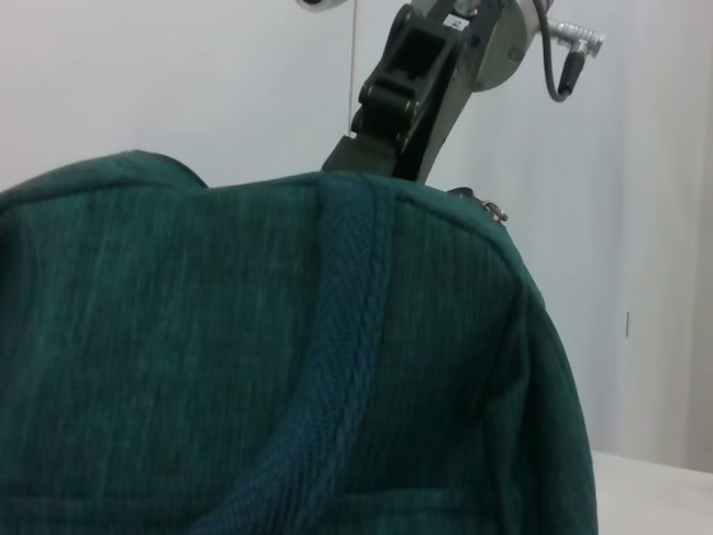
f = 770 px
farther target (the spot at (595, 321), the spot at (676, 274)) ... The spot at (676, 274)
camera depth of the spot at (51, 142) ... 50.3 cm
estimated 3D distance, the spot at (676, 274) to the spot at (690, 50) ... 38.3 cm
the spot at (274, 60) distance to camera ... 63.6 cm
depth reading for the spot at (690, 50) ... 133.0 cm
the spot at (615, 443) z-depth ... 118.4 cm
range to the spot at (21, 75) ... 48.8 cm
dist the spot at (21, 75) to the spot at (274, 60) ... 21.0 cm
